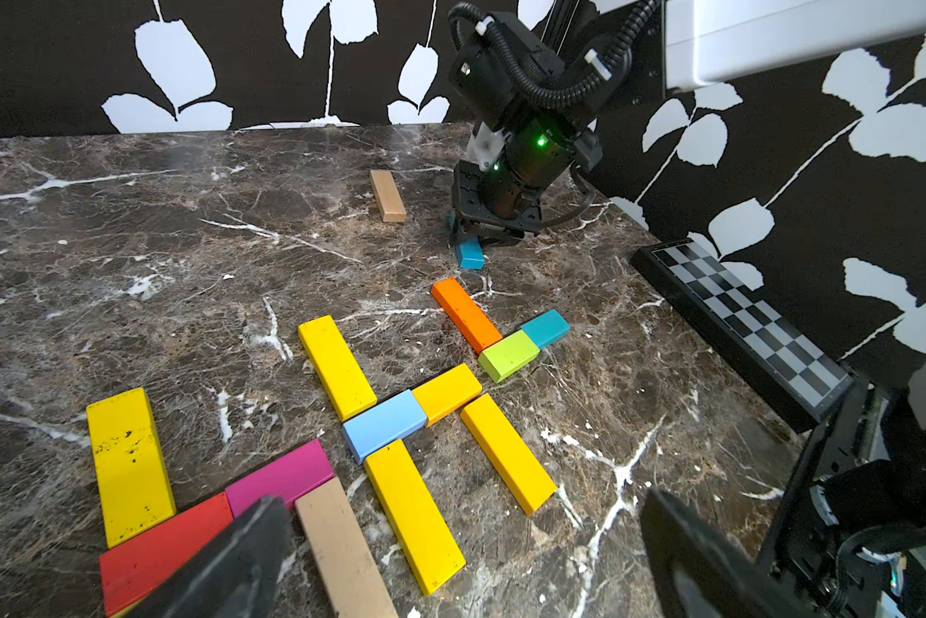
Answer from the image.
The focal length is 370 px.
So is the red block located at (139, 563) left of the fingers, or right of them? Left.
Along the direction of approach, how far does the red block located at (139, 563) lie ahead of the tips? 54 millimetres.
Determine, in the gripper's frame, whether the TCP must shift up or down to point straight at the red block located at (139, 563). Down.
